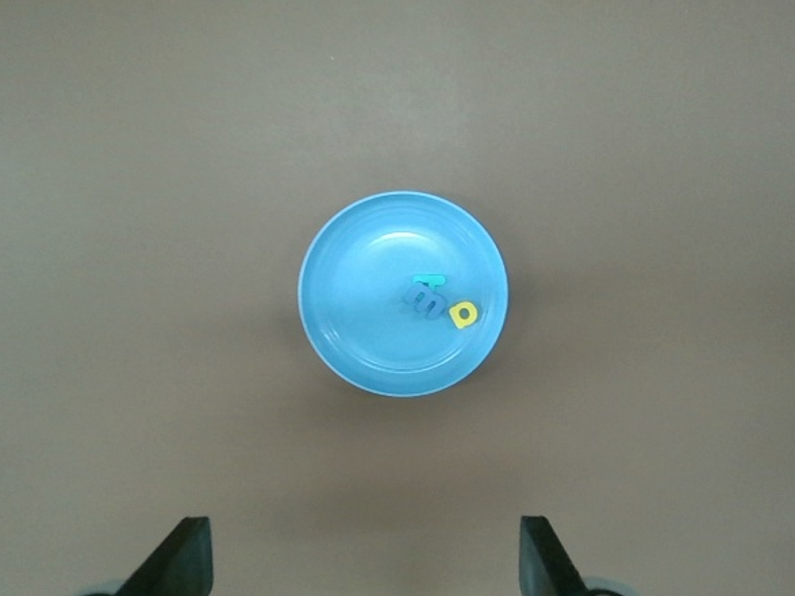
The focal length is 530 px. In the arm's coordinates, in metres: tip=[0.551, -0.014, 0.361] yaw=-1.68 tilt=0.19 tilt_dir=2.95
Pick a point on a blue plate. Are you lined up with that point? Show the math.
Blue plate: pixel (403, 287)
Spot straight below the gripper: (394, 294)
Offset right in the image ≈ 0.008 m
Offset up in the image ≈ 0.006 m
Image right, in the arm's axes = (cos(yaw), sin(yaw)) = (cos(-1.68), sin(-1.68)) = (-0.109, -0.994)
Image up, in the arm's axes = (-sin(yaw), cos(yaw)) = (0.994, -0.109)
Move = offset right × image right + offset up × image up = 0.008 × (-0.109, -0.994) + 0.006 × (0.994, -0.109) = (0.005, -0.009) m
New position = tip + move = (0.551, -0.014) + (0.005, -0.009) = (0.556, -0.023) m
Distance to move = √(0.005² + (-0.009)²) = 0.010 m
Lined up (within 0.02 m)? 0.010 < 0.02, so yes
